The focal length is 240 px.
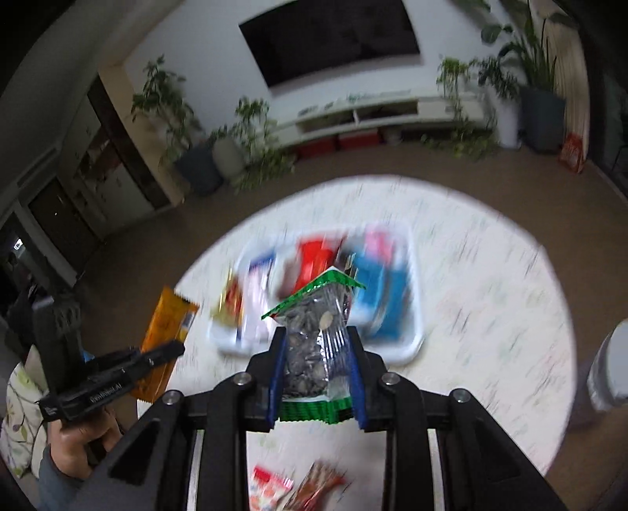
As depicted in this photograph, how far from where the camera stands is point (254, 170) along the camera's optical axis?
6.600 feet

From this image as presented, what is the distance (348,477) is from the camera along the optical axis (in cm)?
15.9

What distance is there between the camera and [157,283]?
1.53 metres

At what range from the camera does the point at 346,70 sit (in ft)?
4.62

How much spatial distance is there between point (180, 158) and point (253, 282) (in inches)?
88.33

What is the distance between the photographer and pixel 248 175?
2072mm

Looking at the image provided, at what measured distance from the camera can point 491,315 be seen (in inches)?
8.32

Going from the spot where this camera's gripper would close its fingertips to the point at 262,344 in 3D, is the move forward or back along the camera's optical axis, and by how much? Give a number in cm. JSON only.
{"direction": "forward", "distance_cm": 13.5}

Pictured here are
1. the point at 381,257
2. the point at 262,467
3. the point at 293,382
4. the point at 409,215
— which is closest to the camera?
the point at 293,382

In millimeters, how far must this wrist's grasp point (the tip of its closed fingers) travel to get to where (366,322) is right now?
93

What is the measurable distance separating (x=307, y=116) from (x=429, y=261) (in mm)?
1791

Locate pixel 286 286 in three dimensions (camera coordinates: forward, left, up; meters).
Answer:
(0.289, 0.034, -0.017)

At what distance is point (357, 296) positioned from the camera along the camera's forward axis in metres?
0.23

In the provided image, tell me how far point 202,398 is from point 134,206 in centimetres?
371.0

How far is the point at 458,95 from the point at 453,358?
5.922ft

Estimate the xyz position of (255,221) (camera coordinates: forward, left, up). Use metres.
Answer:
(0.512, 0.131, 0.113)

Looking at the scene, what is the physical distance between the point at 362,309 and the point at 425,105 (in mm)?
1714

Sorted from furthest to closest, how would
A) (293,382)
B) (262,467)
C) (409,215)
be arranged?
1. (409,215)
2. (262,467)
3. (293,382)

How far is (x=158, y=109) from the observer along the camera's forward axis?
1.52 metres

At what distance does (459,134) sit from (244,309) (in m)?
1.84

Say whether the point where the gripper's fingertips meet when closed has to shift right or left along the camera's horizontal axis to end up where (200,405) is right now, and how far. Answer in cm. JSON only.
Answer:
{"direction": "left", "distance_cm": 3.8}

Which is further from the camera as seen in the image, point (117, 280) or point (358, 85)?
point (117, 280)

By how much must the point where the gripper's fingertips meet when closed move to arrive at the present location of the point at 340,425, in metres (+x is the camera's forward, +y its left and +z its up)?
(0.069, -0.023, -0.111)

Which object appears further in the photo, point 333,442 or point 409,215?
point 409,215

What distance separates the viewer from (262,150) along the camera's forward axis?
1.82 meters

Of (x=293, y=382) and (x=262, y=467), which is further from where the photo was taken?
(x=262, y=467)

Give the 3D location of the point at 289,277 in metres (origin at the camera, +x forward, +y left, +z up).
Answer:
(0.296, 0.032, -0.006)
